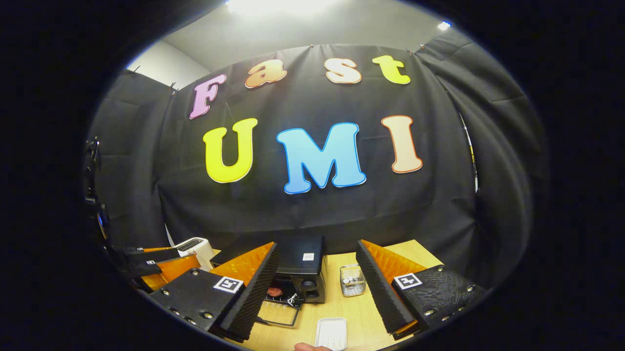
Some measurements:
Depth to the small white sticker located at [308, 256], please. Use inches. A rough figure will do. Maybe 15 inches.
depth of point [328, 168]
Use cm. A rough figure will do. 61 centimeters or so.
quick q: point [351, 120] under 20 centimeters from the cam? Nope
